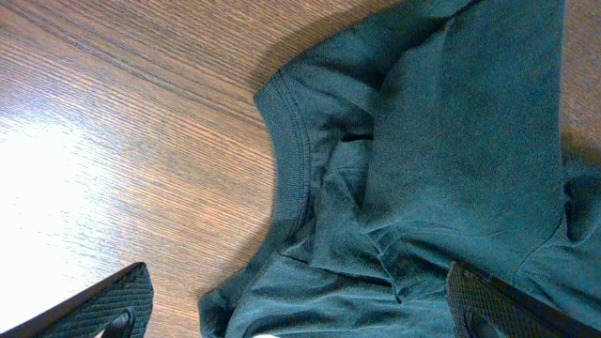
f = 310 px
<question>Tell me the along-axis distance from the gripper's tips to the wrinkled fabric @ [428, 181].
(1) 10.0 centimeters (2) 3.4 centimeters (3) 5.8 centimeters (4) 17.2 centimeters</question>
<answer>(1)</answer>
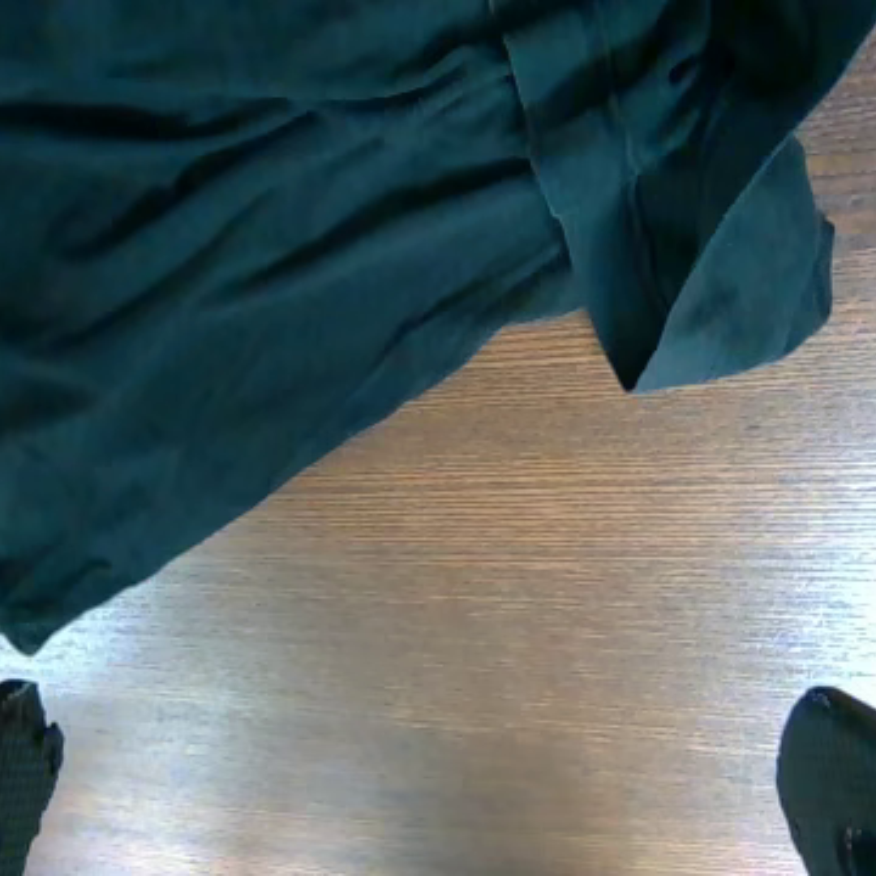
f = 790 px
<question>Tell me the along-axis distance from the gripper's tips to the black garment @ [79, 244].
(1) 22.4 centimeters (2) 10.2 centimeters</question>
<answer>(1)</answer>
